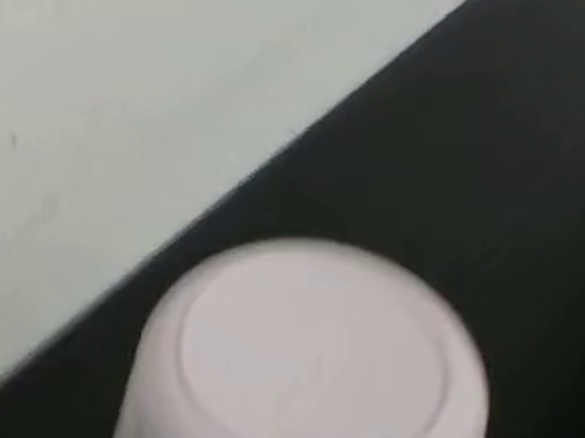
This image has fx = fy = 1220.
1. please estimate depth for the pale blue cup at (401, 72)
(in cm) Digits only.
no pale blue cup in view
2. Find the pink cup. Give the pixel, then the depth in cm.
(299, 414), 17.9 centimetres
